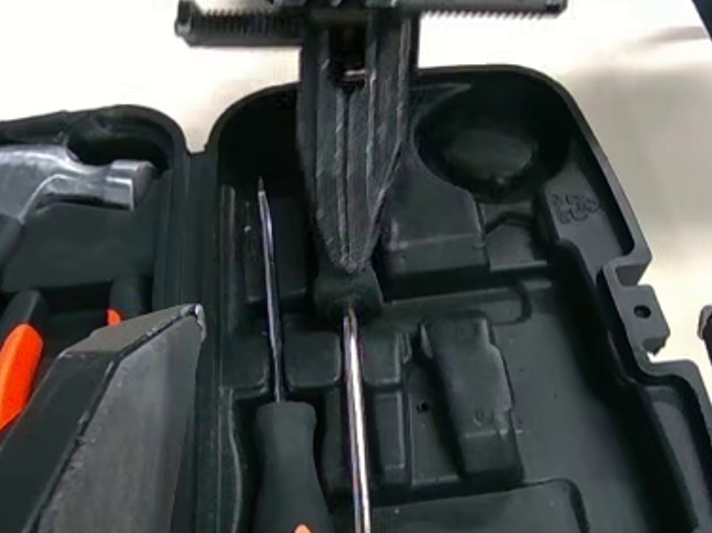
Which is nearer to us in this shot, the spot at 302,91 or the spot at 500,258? The spot at 302,91
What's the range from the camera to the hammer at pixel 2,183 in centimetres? Roughly 26.5 cm
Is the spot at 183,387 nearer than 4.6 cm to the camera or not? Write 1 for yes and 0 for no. 0
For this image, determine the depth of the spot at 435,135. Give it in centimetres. Roughly 28.7 cm
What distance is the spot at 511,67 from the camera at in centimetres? Roughly 29.1 cm
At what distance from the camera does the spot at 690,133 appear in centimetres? Roughly 31.6 cm
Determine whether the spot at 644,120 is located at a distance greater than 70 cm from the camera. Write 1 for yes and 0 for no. 0
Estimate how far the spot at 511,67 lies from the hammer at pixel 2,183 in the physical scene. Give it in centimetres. Roughly 19.1 cm
